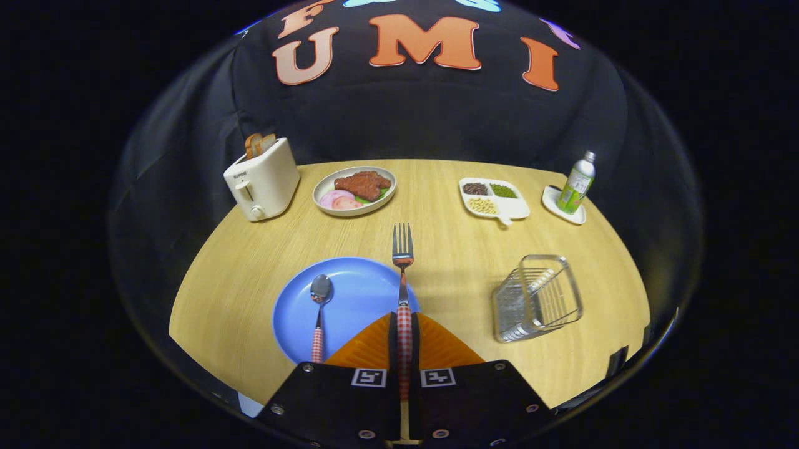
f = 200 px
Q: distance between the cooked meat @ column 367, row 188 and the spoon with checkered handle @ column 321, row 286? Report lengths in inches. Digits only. 11.3
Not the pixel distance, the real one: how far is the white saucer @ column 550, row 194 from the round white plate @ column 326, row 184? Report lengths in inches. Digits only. 24.2
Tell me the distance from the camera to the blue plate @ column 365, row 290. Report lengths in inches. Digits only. 11.2
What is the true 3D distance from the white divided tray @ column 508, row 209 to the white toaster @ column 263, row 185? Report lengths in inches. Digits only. 21.5
